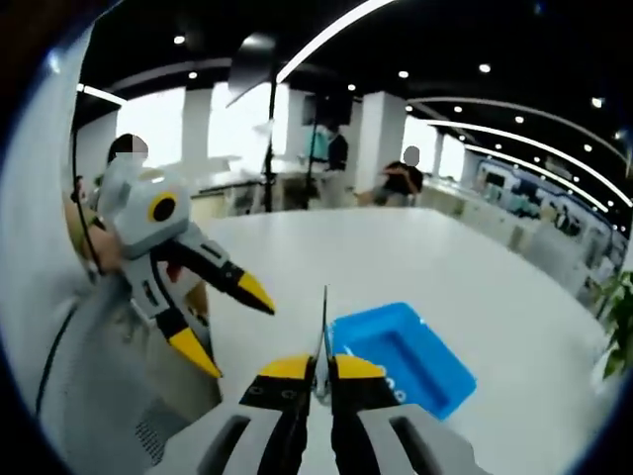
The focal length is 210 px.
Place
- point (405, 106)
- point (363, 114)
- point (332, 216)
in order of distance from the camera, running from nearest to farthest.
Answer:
point (332, 216) → point (405, 106) → point (363, 114)

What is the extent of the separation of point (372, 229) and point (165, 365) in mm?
673

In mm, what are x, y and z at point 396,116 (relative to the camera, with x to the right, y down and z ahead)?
(1537, -2744, 3341)

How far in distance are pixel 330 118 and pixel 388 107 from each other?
2563 mm

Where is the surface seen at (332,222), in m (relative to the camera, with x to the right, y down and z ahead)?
(0.046, -0.106, 0.716)

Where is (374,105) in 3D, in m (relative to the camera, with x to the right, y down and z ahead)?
(1.098, -2.954, 3.322)

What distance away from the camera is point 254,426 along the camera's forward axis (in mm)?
43

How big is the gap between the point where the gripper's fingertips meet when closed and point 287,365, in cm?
4.6

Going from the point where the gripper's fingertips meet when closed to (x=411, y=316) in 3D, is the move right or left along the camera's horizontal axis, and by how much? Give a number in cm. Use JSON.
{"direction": "right", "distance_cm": 12.6}

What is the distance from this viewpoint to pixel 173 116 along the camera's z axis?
258.0cm

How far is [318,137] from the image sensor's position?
5.849 feet

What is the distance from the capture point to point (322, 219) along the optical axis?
0.740m

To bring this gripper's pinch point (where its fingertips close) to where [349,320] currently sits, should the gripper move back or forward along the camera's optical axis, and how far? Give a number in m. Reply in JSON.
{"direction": "forward", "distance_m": 0.128}

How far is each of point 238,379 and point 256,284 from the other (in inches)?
4.93

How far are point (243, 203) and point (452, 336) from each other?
2.273 meters

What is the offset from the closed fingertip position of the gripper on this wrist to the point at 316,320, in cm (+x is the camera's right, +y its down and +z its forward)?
(-0.8, 4.3, 18.9)

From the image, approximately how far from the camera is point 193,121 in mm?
2825

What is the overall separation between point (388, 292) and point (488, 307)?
25.7 cm

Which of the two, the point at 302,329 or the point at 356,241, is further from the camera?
the point at 356,241

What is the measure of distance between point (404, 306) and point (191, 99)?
4.535 m

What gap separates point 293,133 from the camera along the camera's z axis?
3727mm

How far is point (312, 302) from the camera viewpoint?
0.351 metres

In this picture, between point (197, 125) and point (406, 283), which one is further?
point (197, 125)

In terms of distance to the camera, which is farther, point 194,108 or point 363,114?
point 363,114

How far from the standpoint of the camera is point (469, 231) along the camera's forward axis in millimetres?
857

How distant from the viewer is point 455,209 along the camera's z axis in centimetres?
279.7

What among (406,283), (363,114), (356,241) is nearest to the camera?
(406,283)
